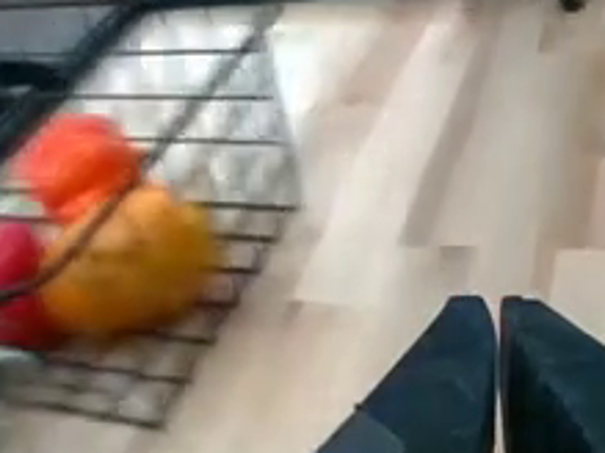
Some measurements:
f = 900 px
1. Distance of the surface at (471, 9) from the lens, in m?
0.642
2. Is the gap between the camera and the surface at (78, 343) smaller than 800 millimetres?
yes
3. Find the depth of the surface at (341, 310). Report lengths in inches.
17.7
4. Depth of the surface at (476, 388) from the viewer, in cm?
7.9
